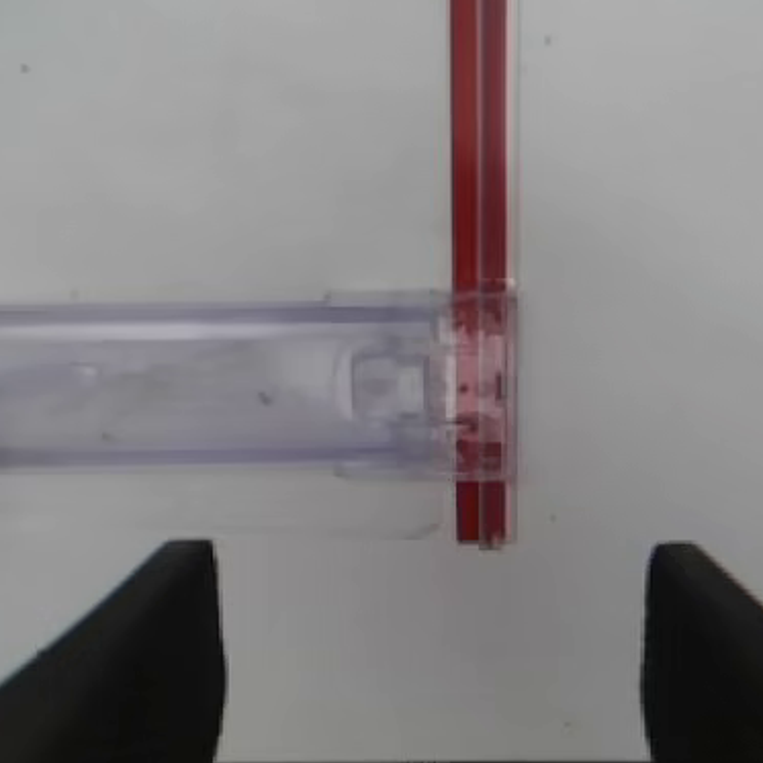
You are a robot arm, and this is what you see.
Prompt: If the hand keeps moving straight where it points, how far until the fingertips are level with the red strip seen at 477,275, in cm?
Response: 8.2 cm

